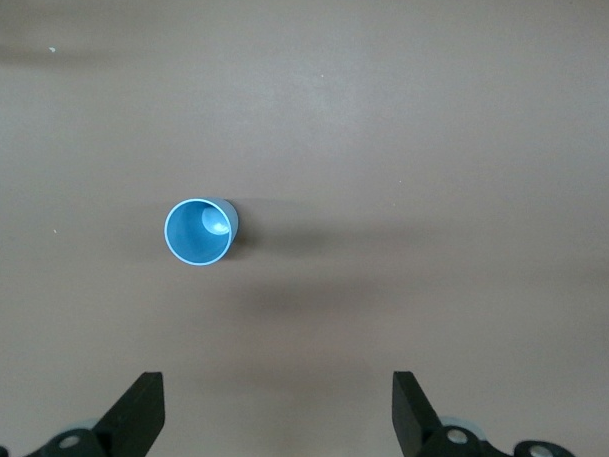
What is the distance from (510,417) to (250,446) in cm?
42.1

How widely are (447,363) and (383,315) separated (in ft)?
0.424

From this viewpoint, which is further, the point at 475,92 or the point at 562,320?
the point at 562,320

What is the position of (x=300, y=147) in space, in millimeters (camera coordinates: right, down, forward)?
(-5, -111, 531)

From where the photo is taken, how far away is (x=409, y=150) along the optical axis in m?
0.529

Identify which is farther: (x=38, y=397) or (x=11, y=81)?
(x=38, y=397)

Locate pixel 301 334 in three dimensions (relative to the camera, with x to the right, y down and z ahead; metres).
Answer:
(-0.005, 0.161, 0.587)

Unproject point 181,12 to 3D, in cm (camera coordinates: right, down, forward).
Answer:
(-15.9, -27.9, 50.0)

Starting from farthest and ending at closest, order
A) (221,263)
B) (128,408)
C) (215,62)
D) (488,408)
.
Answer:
1. (488,408)
2. (221,263)
3. (215,62)
4. (128,408)

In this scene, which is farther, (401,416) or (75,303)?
(75,303)

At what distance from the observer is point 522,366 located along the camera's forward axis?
1.937ft

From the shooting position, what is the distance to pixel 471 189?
0.538m

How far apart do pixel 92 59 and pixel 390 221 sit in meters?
0.459

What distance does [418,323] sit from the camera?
579 millimetres

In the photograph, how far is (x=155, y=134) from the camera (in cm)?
53.1

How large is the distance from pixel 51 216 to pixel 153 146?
18.7 centimetres

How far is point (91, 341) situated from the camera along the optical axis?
23.49 inches

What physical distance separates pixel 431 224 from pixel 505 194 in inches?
4.30

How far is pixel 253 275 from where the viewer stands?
0.570 metres

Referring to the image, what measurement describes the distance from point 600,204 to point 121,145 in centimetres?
67.3

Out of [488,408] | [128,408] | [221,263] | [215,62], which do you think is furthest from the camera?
[488,408]

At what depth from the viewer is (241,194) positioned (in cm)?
54.6

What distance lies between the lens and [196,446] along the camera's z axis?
63.1cm
